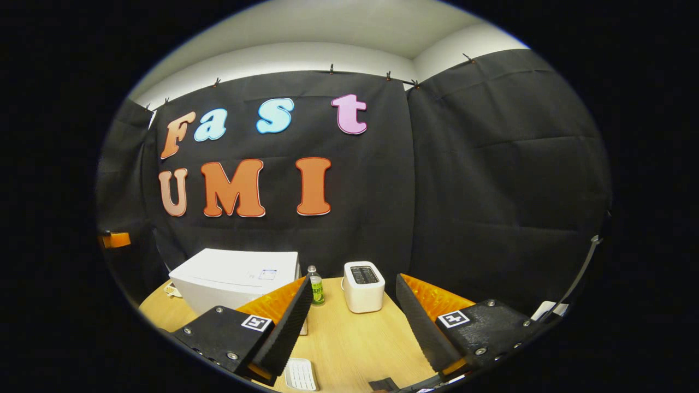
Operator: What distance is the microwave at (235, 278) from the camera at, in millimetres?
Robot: 382 mm
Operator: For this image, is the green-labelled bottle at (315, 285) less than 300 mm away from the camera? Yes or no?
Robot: No
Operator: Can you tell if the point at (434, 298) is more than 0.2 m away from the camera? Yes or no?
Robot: No
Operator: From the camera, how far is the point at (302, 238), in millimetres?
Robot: 835 mm
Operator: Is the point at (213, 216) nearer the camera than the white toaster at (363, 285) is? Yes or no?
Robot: No
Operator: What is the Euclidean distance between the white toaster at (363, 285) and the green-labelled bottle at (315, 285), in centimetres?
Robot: 17.6 cm
